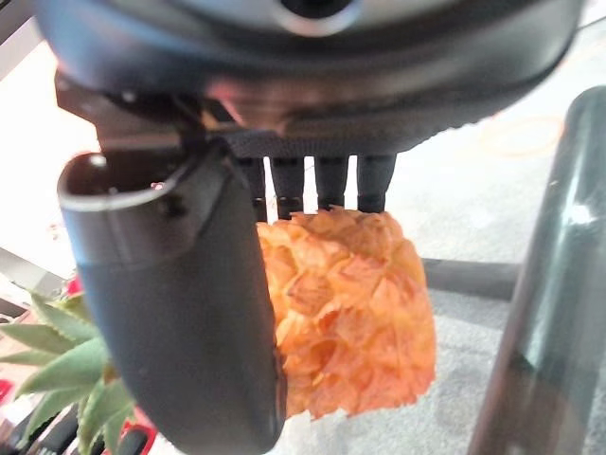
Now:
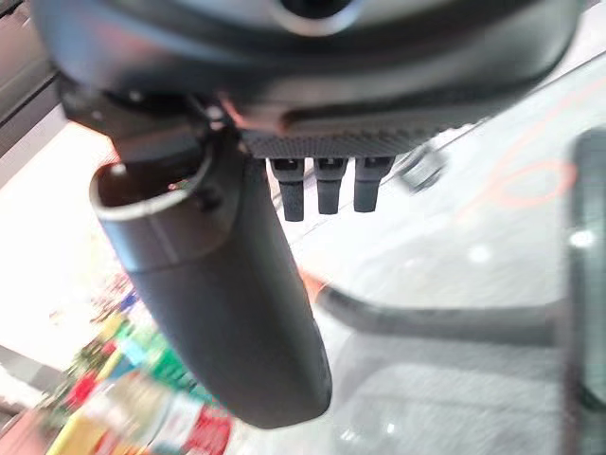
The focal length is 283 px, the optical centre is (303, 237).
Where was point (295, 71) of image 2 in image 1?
on the gripper
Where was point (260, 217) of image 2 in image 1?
on the gripper
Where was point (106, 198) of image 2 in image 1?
on the gripper
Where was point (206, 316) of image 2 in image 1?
on the gripper
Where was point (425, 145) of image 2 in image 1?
hidden
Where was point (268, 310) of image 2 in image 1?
on the gripper
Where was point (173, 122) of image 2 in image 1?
on the gripper
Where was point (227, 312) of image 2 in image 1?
on the gripper
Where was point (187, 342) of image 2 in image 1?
on the gripper
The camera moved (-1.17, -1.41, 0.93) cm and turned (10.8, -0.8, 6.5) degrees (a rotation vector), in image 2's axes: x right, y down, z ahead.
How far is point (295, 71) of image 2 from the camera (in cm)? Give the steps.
Match in image 1: it moves with the camera, so can't triangulate
Estimated depth ≈ 4.3 cm
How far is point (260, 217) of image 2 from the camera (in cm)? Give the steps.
Match in image 1: it moves with the camera, so can't triangulate
Estimated depth ≈ 6.0 cm
